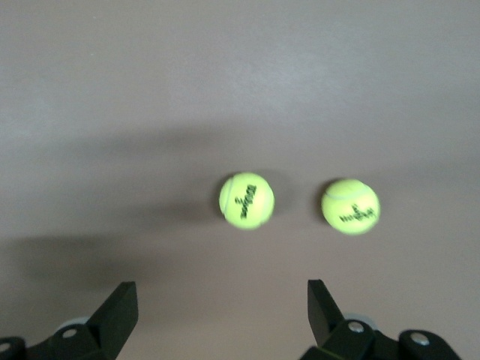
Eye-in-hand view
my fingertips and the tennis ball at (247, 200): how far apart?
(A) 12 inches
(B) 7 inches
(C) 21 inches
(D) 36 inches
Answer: B
